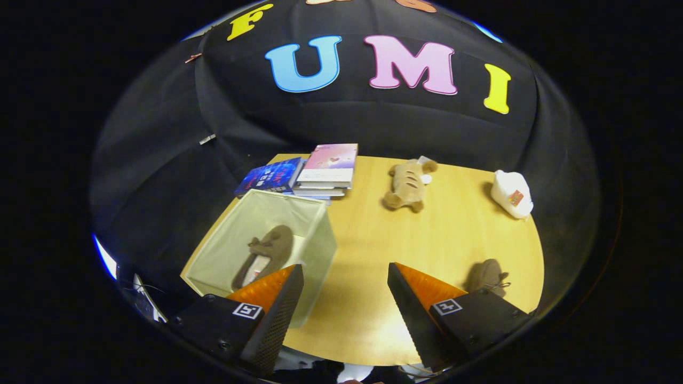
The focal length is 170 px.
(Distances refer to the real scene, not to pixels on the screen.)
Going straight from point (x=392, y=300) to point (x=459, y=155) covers 74.6 centimetres.
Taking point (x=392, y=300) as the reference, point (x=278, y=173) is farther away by 29.0 centimetres.
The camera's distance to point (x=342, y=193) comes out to 49.9 centimetres.
